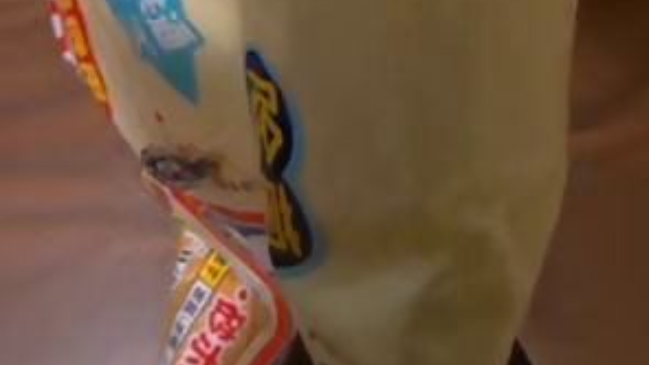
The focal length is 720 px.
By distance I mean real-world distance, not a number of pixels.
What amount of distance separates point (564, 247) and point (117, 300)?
148 millimetres

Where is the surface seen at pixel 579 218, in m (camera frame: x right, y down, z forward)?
(0.088, 0.012, 0.243)

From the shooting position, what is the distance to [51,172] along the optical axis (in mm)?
233

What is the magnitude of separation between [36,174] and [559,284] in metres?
0.18

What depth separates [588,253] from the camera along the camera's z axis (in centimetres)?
24.5

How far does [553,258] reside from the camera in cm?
24.4

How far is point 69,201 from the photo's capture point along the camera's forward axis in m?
0.23

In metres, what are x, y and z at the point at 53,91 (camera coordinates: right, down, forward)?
(-0.085, -0.029, 0.230)

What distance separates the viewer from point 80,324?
238mm

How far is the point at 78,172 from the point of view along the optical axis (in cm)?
23.3

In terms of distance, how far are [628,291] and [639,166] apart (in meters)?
0.04

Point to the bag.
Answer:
(388,34)

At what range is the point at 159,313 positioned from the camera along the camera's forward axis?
239mm

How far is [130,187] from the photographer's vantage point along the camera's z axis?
235mm
